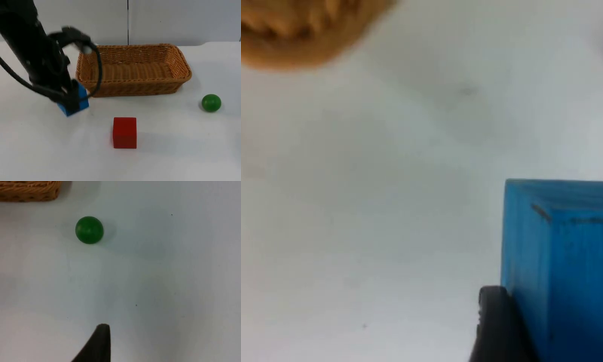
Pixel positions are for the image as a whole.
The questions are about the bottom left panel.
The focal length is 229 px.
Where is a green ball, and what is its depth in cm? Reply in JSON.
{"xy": [89, 229], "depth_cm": 35.7}
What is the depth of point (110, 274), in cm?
37.5
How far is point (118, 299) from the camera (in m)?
0.364
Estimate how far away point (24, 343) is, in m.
0.349
